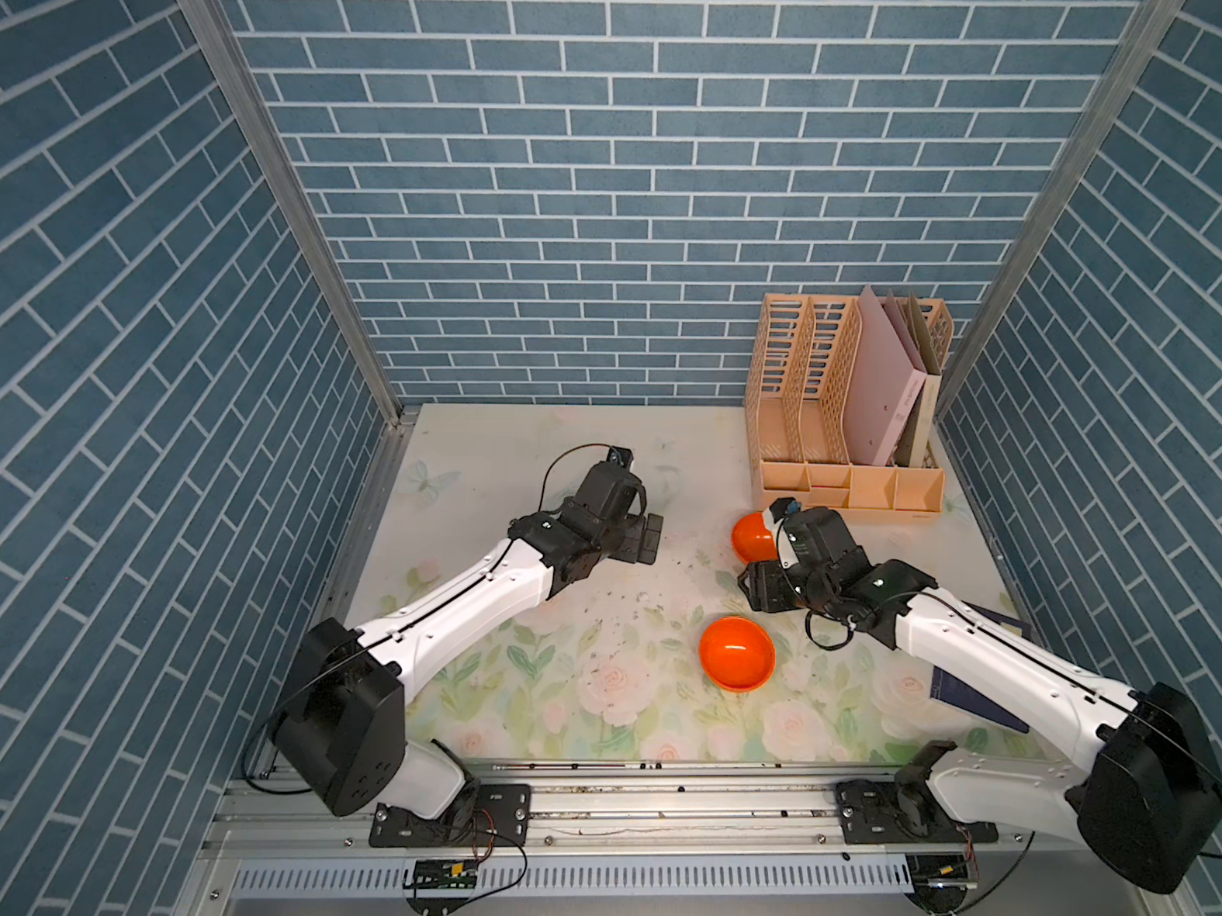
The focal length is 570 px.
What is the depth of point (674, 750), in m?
0.809
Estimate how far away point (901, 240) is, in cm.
97.5
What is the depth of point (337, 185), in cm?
90.0
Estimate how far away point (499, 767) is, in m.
0.811
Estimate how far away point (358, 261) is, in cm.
99.9
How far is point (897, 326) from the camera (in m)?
0.938
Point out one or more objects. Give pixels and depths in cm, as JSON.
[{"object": "pink folder", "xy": [890, 381], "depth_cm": 89.5}, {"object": "brown folder", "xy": [914, 450], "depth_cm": 98.8}, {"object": "peach desk file organizer", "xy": [940, 322], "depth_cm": 104.5}]
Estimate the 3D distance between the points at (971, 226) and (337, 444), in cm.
118.0
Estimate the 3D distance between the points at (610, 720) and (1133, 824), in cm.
59.3
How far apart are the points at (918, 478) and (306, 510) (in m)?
1.062
